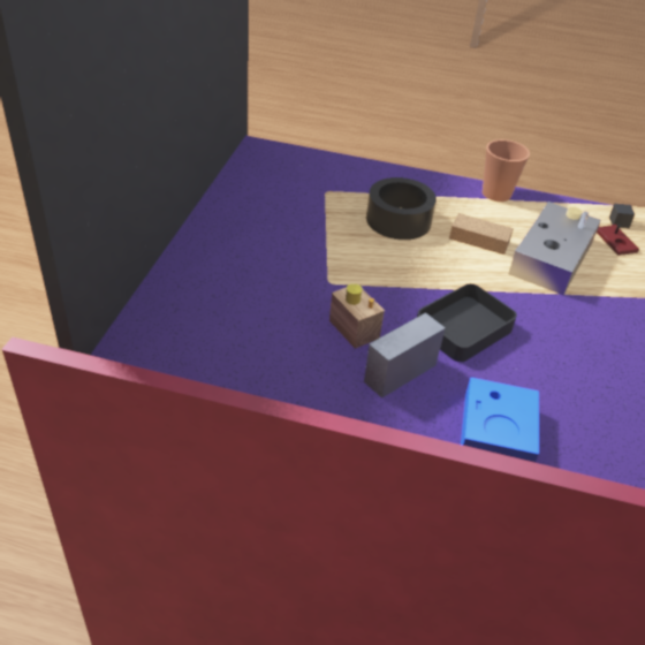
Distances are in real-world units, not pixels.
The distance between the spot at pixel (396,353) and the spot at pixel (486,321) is 20.6 cm.
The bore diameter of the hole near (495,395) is 1.4 cm.
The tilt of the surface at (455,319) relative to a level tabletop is 0 degrees.
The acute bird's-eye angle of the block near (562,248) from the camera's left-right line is 60 degrees.
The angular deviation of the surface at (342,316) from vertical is 0 degrees.
